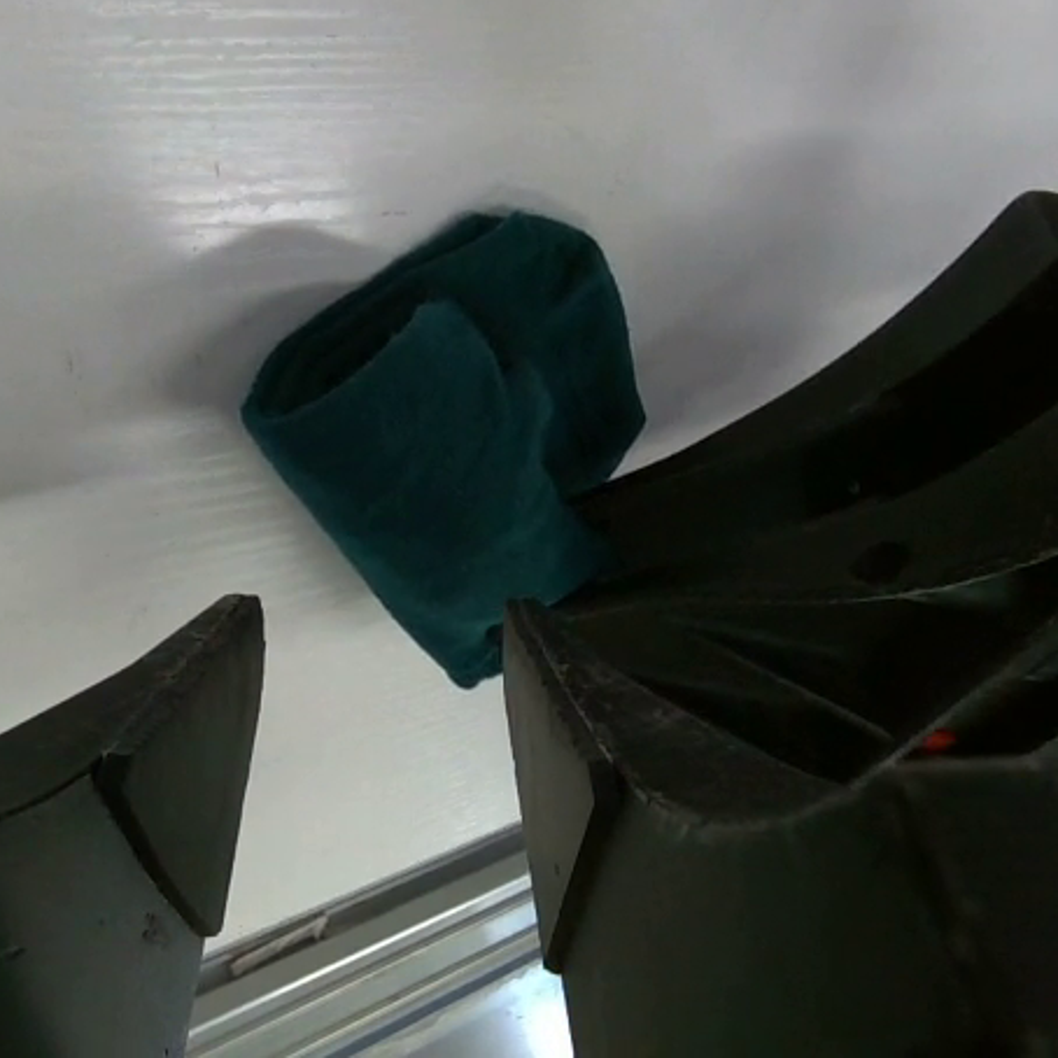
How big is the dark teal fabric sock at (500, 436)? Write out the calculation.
Physical size ~ 7.4 cm
Edges: (374, 280), (602, 563)
Apparent size = sqrt((602 - 374)**2 + (563 - 280)**2) = 363 px
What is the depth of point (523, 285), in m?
0.186
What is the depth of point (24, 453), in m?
0.159
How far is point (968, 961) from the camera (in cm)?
3.2
